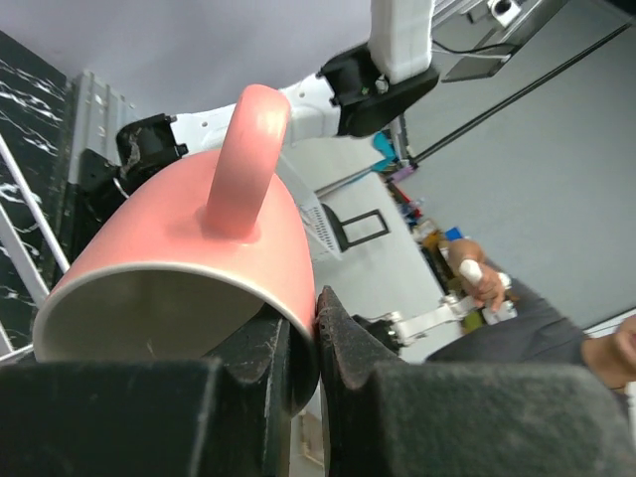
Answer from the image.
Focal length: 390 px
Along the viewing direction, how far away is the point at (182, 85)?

approximately 70.9cm

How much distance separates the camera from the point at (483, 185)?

approximately 248.3cm

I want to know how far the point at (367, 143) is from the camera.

approximately 273.8cm

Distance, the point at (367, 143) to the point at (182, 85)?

approximately 216.2cm

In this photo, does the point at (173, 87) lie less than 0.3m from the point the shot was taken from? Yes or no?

no

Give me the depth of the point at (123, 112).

approximately 67.2cm

